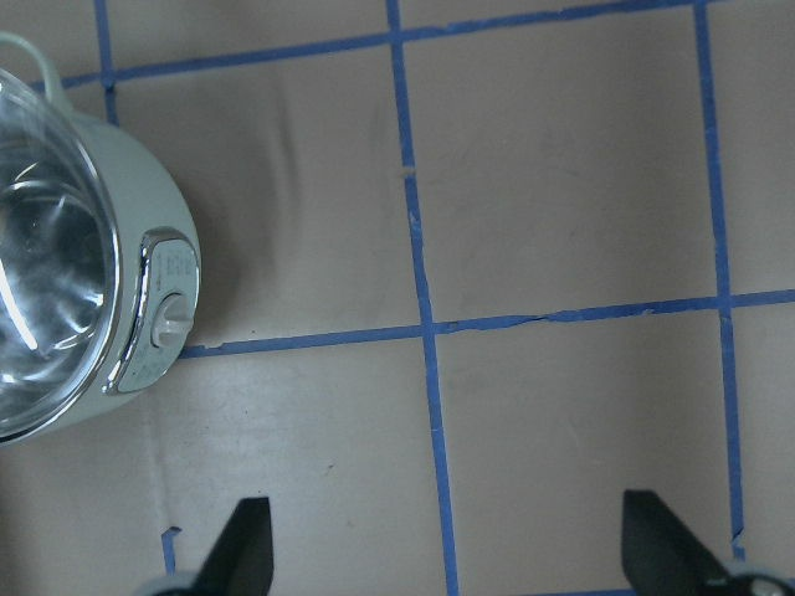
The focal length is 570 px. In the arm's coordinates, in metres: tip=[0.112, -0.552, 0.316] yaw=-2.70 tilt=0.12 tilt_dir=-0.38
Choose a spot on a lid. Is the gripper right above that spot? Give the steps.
Lid: at (59, 245)
Spot straight below the gripper: (447, 365)
Gap right in the picture ≈ -0.299 m
Gap up in the picture ≈ 0.102 m
Picture right, in the arm's axes = (cos(yaw), sin(yaw)) = (cos(-2.70), sin(-2.70)) = (-0.904, -0.427)
Picture up, in the arm's axes = (-sin(yaw), cos(yaw)) = (0.427, -0.904)
Move = gap right · picture right + gap up · picture up = -0.299 · (-0.904, -0.427) + 0.102 · (0.427, -0.904) = (0.314, 0.035) m
New position = tip + move = (0.112, -0.552) + (0.314, 0.035) = (0.426, -0.517) m
Length of the move = √(0.314² + 0.035²) = 0.316 m
Lined up (within 0.02 m)? 0.316 ≥ 0.02, so no
